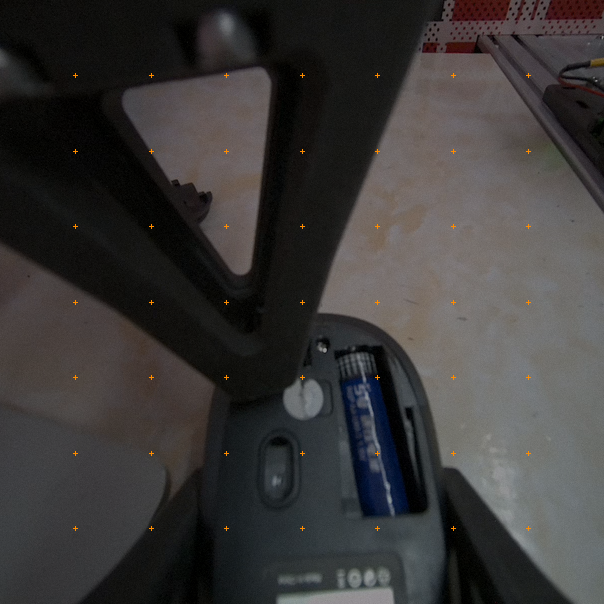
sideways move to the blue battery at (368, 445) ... 1.1 cm right.
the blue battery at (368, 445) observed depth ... 8.0 cm.
